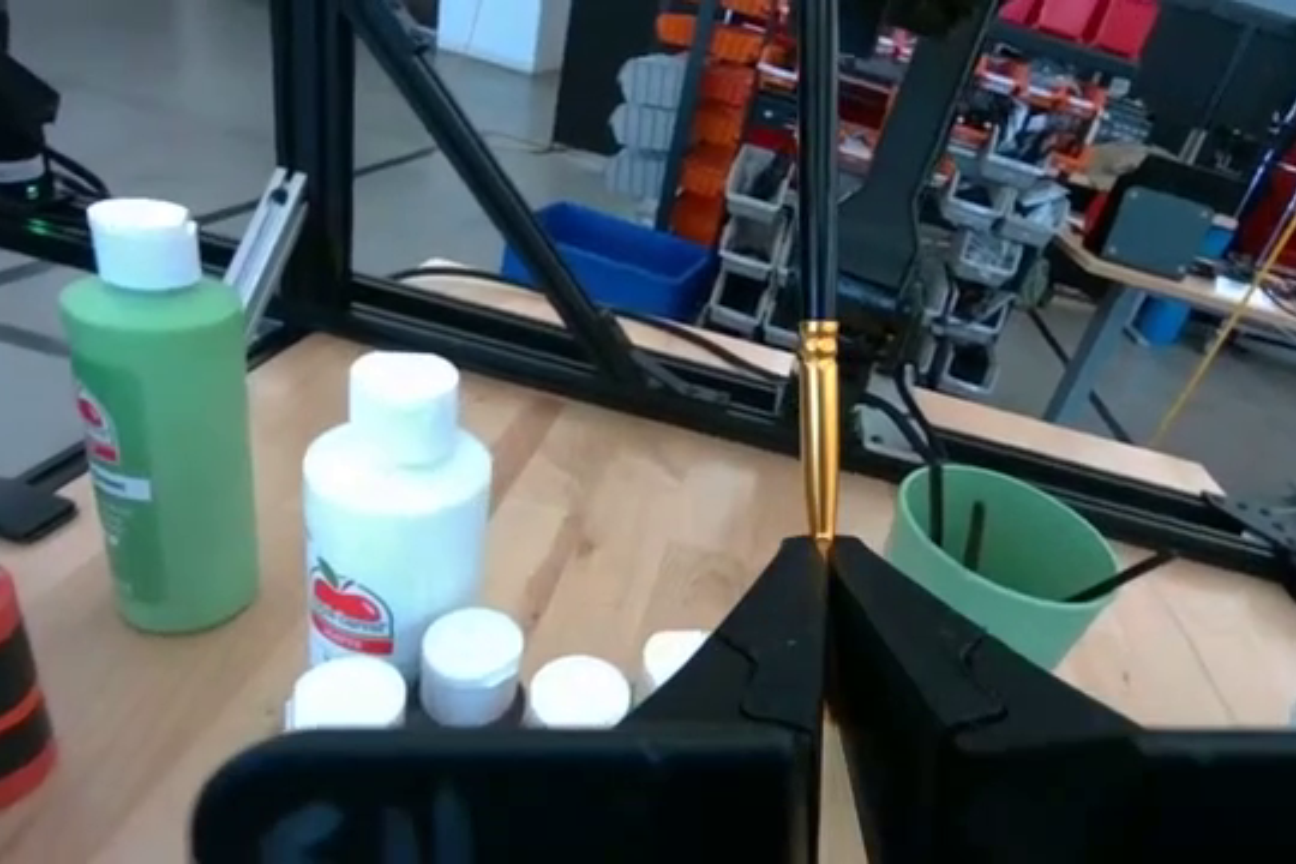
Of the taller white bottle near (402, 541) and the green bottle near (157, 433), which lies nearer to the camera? the taller white bottle
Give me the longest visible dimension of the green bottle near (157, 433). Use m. 0.16 m
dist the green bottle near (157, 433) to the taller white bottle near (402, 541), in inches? 5 in
